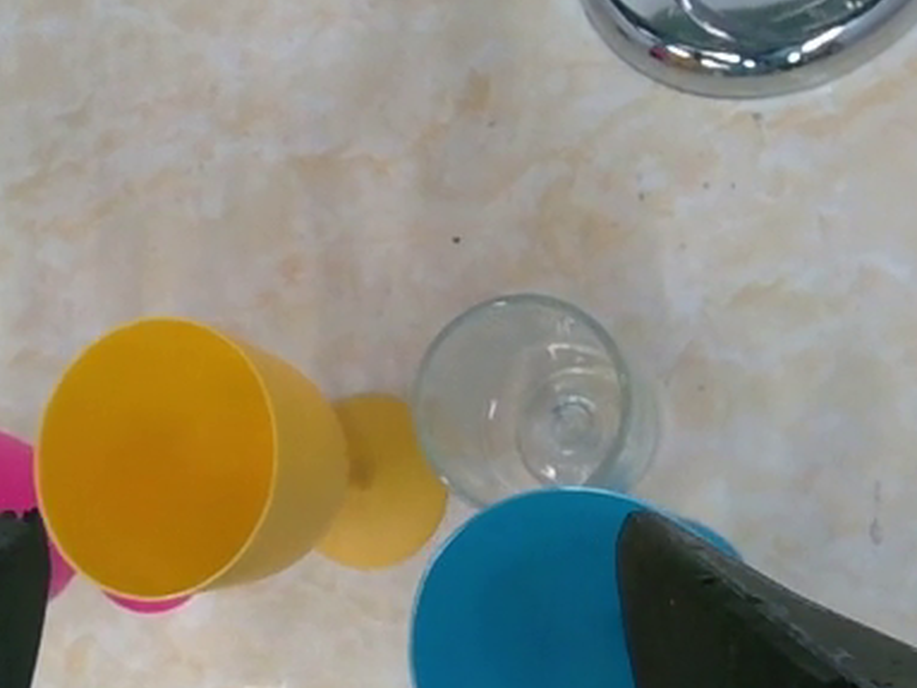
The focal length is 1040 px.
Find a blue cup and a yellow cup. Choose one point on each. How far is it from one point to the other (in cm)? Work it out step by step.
Blue cup: at (523, 660), depth: about 26.9 cm
Yellow cup: at (204, 466), depth: about 33.3 cm
Gap across the image: about 10.2 cm
Depth gap = 33.3 - 26.9 = 6.4 cm
Straight-line distance = sqrt(gap across the image^2 + depth gap^2) = sqrt(10.2^2 + 6.4^2) = 12.0 cm
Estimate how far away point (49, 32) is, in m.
0.553
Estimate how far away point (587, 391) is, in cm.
30.6
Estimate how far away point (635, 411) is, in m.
0.304
